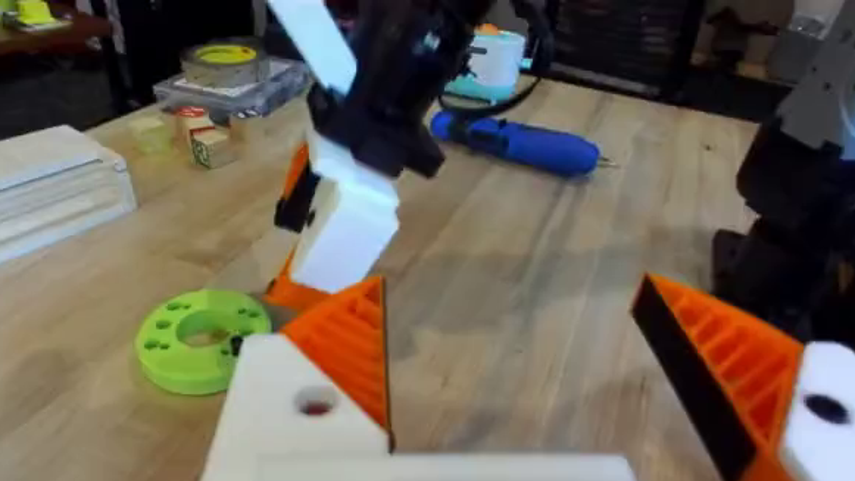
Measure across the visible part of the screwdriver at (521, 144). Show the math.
Real span ≈ 4.3 cm
Edges: (517, 161), (528, 125)
Apparent span = √((528 - 517)² + (161 - 125)²) = 38 px
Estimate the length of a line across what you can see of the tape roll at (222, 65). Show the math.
Real span ≈ 10.8 cm
Edges: (182, 70), (265, 59)
Apparent span = √((265 - 182)² + (70 - 59)²) = 84 px
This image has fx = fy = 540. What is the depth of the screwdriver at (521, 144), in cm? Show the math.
Distance from the camera = focal length · real span / apparent span = 540 · 4.3 / 38 = 61.1 cm
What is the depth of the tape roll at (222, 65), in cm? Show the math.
Distance from the camera = focal length · real span / apparent span = 540 · 10.8 / 84 = 69.4 cm
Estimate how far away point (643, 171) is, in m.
0.656
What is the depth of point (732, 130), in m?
0.782
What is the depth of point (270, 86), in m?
0.717
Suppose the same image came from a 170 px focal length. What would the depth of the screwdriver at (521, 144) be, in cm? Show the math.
Distance from the camera = focal length · real span / apparent span = 170 · 4.3 / 38 = 19.2 cm
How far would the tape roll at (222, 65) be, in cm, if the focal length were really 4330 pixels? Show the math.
Distance from the camera = focal length · real span / apparent span = 4330 · 10.8 / 84 = 556.7 cm
